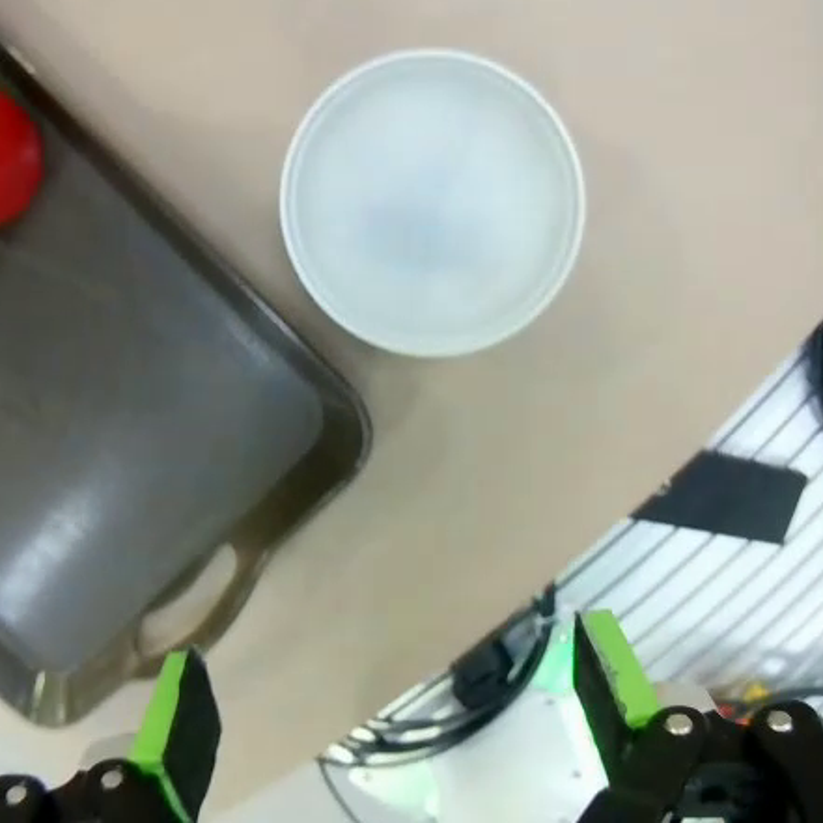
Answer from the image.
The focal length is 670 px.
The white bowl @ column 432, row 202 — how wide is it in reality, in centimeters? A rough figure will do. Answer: Looks like 12cm.
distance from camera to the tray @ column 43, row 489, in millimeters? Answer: Looks like 320mm.
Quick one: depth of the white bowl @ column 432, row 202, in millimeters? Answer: Estimated at 275mm.
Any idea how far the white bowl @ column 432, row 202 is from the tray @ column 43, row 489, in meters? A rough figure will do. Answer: Straight line: 0.24m.
